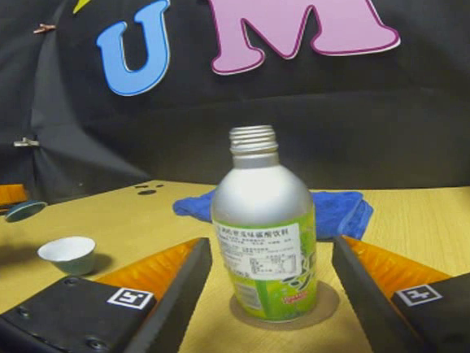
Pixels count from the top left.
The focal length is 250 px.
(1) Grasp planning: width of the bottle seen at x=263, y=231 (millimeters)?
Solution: 69 millimeters
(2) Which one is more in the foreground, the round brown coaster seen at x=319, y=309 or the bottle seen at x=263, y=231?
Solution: the bottle
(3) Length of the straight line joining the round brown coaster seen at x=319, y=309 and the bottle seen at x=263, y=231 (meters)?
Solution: 0.129 meters
